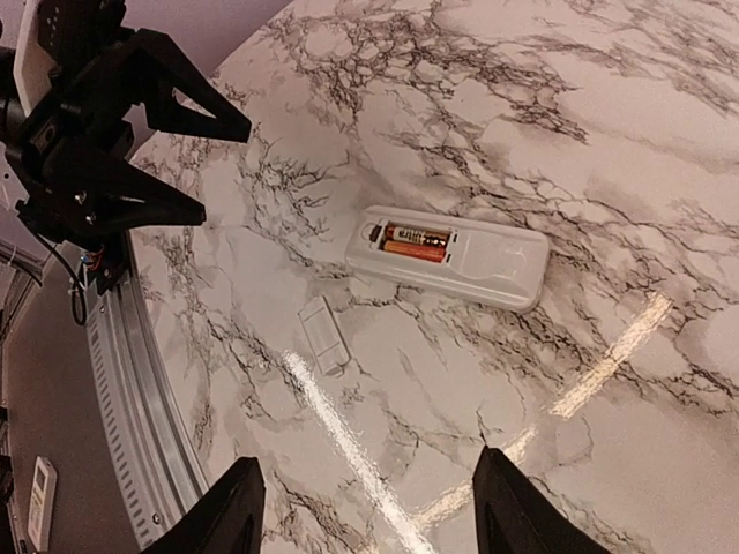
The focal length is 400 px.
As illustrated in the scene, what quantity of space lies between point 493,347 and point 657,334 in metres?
0.098

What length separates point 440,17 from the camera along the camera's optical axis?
35.9 cm

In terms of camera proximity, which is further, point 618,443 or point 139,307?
point 139,307

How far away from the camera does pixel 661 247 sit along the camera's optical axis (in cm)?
19.1

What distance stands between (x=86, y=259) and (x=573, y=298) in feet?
1.884

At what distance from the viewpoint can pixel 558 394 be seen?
0.634ft

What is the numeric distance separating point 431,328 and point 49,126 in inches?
9.49

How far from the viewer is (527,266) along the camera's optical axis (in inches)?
8.29

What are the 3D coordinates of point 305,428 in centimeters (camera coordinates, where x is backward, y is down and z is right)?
(-25.4, 10.5, -3.7)

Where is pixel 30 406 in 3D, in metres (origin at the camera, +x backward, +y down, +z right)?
(-0.476, 0.220, -0.546)

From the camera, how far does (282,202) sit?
34.9 centimetres

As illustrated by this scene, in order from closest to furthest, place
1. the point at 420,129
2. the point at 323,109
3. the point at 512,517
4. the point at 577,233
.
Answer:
the point at 512,517
the point at 577,233
the point at 420,129
the point at 323,109

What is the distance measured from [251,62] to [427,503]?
0.568 m

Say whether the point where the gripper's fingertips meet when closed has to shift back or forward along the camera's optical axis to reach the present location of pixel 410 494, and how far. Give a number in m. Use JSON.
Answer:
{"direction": "forward", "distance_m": 0.113}

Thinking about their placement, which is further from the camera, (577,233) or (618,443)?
(577,233)

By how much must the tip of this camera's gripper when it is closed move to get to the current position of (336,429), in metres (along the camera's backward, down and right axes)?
(-0.150, 0.050, -0.018)

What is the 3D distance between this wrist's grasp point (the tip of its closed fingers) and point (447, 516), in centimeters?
13.9

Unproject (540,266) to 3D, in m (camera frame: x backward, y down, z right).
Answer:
(-0.209, -0.005, 0.102)

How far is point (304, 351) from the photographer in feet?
0.913

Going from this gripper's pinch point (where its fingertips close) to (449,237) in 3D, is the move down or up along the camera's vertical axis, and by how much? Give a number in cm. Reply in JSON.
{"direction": "up", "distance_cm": 7.4}

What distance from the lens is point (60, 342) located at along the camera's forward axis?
0.480 meters

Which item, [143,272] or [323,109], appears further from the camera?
[143,272]

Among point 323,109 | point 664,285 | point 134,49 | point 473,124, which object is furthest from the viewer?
point 323,109

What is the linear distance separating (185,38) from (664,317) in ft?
2.346

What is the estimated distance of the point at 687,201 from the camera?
19.0 cm

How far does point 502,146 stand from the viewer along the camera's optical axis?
267 mm

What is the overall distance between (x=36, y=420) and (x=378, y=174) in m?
0.623
